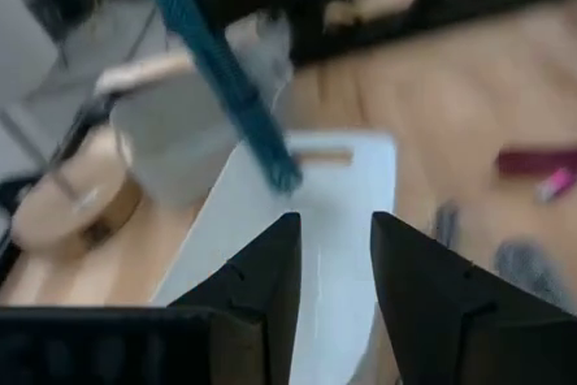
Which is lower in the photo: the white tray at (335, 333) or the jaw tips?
The white tray at (335, 333) is lower in the photo.

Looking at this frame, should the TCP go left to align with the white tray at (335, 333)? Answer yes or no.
no

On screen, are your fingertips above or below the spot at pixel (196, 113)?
In the picture, the fingertips are below the spot at pixel (196, 113).

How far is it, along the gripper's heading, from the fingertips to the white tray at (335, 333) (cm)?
13.9 centimetres ahead.

